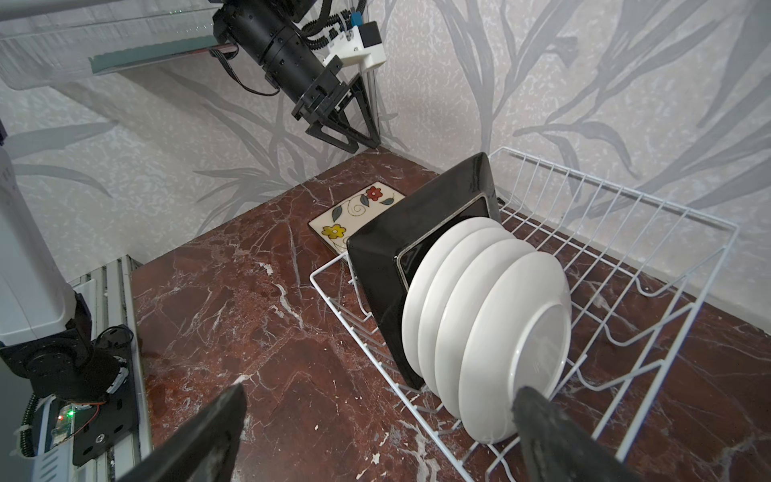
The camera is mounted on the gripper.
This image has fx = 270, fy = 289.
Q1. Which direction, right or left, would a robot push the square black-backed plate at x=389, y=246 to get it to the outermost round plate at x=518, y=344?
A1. right

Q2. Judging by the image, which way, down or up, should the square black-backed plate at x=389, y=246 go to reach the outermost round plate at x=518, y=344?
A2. down

